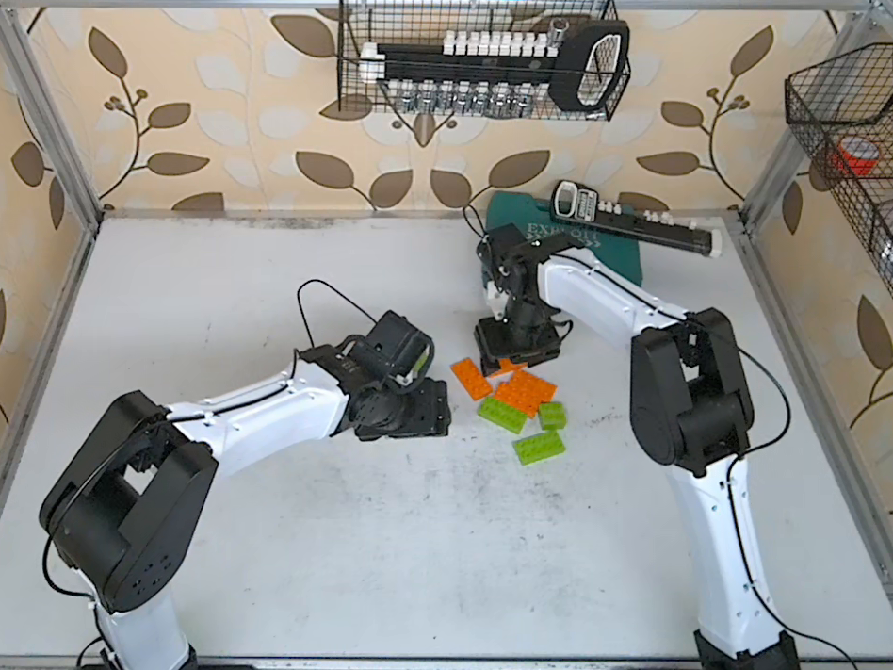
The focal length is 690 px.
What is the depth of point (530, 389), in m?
1.00
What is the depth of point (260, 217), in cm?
123.8
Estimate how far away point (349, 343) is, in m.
0.73
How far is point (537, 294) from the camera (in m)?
0.80
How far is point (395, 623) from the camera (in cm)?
81.7
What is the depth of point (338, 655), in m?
0.79
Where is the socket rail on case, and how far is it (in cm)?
(571, 201), 116.1 cm
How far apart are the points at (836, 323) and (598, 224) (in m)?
0.37
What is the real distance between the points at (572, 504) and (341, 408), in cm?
42.9
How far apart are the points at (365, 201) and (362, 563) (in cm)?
62.7
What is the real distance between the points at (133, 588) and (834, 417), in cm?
101.4
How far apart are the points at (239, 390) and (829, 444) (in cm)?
85.6
